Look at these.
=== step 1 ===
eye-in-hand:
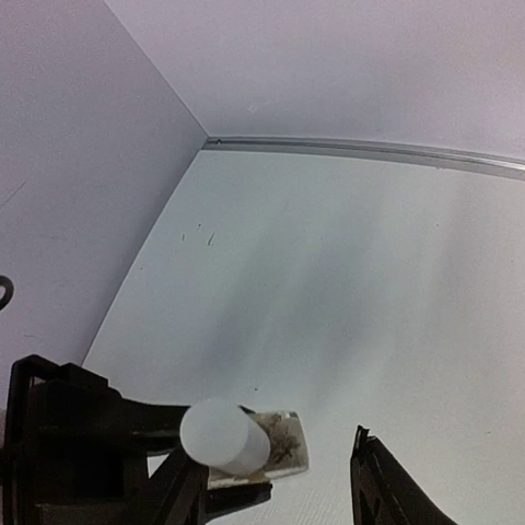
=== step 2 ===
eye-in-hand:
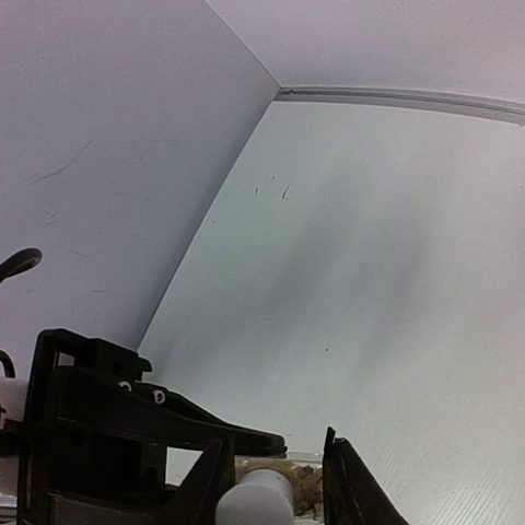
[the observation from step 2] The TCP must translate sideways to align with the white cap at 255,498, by 0.8 cm left.
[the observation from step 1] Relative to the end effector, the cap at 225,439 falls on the left.
